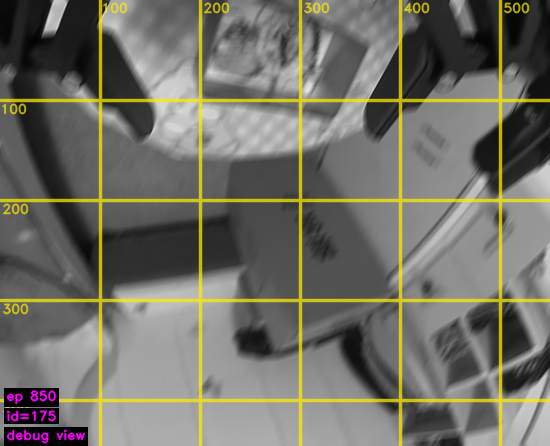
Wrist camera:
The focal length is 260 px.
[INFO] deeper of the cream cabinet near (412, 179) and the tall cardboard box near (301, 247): The tall cardboard box.
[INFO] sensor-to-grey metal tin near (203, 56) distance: 174 millimeters.
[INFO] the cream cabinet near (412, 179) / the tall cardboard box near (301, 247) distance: 470 millimeters.
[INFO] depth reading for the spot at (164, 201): 1242 millimeters.
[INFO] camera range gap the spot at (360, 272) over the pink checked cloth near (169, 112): 693 millimeters.
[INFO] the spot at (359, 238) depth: 1053 millimeters.
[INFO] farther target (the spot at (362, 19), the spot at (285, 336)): The spot at (285, 336).
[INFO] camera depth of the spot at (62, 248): 757 millimeters.
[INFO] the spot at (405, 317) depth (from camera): 993 millimeters.
